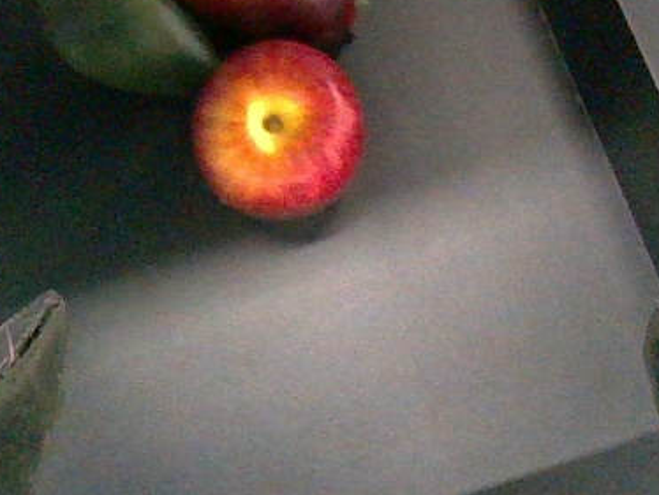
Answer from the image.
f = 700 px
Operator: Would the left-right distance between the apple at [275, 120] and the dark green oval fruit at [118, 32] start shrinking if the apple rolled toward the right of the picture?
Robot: no
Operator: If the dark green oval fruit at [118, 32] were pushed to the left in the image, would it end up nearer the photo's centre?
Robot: no
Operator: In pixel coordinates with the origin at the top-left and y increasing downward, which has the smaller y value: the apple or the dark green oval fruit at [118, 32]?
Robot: the dark green oval fruit
